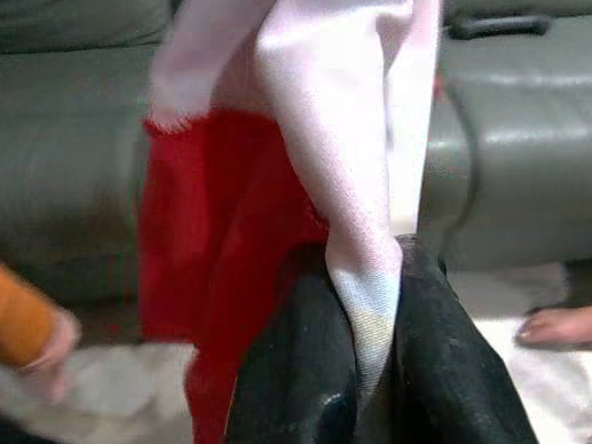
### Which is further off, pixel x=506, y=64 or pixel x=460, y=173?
pixel x=506, y=64

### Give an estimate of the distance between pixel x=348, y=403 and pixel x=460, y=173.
70.2 cm

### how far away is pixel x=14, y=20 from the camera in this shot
93.7 cm

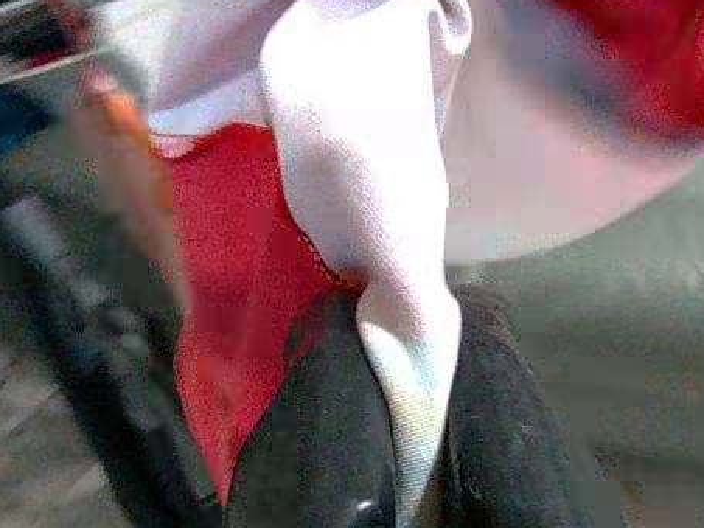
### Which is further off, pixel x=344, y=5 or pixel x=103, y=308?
pixel x=103, y=308

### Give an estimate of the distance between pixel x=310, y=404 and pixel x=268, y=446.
0.6 cm

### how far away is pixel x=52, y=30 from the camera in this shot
52.1 cm

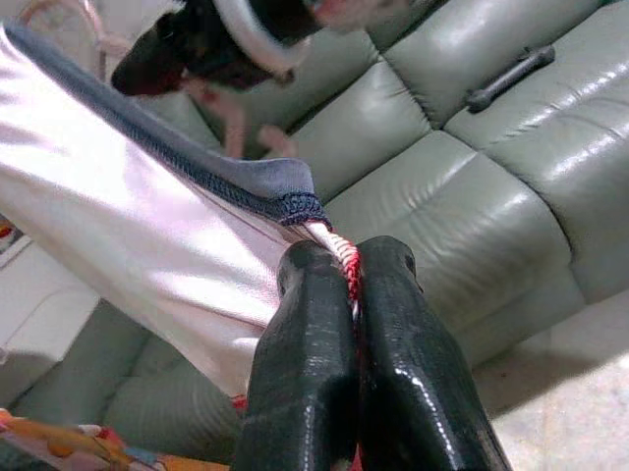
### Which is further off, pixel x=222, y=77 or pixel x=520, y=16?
pixel x=520, y=16

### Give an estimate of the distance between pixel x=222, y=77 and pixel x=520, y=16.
91.5 cm

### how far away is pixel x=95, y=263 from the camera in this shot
14.8 cm

